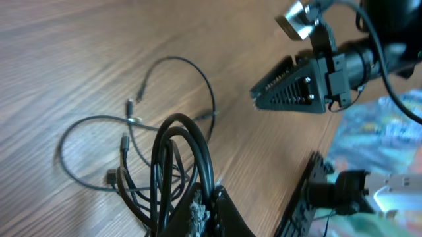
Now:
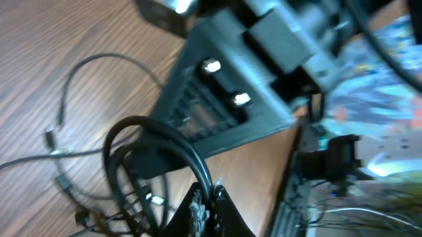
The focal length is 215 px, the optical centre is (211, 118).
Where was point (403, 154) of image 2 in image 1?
[404, 190]
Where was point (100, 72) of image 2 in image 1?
[173, 69]
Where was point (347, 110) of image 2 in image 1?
[348, 163]
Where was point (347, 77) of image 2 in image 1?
[353, 132]
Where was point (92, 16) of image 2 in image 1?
[176, 27]
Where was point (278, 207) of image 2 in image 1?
[285, 224]
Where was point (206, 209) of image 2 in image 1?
on the gripper
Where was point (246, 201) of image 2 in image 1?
[259, 210]
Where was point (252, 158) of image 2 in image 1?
[269, 175]
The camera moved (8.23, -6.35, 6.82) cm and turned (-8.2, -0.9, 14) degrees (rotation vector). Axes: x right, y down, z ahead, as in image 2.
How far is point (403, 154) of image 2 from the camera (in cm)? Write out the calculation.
In image 1: (404, 190)
Lens distortion: small
Without the rotation = (404, 190) rotated by (8.2, 0.9, -14) degrees = (414, 110)
Disparity in y = 110 - 154 = -44 px
Pixels from centre = 110 - 118 = -8 px
Depth = (focal length × move down - pixels from centre × move ahead) / disparity = (215 × (-6.35) - (-8) × 6.82) / (-44) = (-1365.25 - (-54.56)) / (-44) = -1310.69 / (-44) = 29.8 cm
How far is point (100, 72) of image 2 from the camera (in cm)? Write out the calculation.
In image 1: (173, 69)
Lens distortion: small
Without the rotation = (173, 69) rotated by (8.2, 0.9, -14) degrees = (160, 47)
Disparity in x = 160 - 100 = 60 px
Pixels from centre = 160 - 211 = -51 px
Depth = (focal length × move right - pixels from centre × move ahead) / disparity = (215 × 8.23 - (-51) × 6.82) / 60 = (1769.45 - (-347.82)) / 60 = 2117.27 / 60 = 35.3 cm
